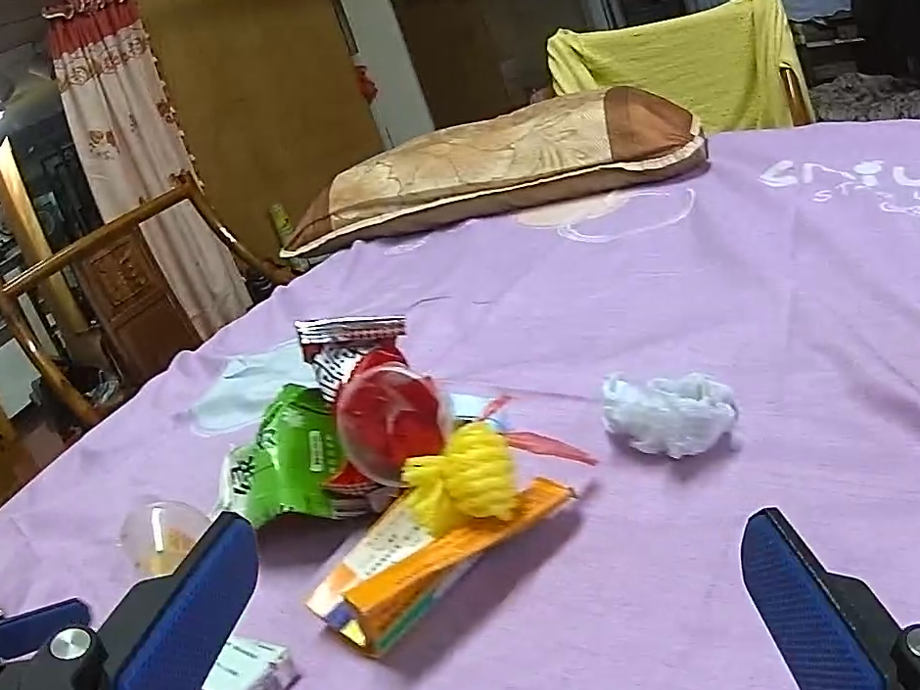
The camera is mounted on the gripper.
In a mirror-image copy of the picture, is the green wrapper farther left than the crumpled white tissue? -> No
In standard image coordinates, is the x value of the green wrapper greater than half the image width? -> No
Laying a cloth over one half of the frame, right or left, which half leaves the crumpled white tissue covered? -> Right
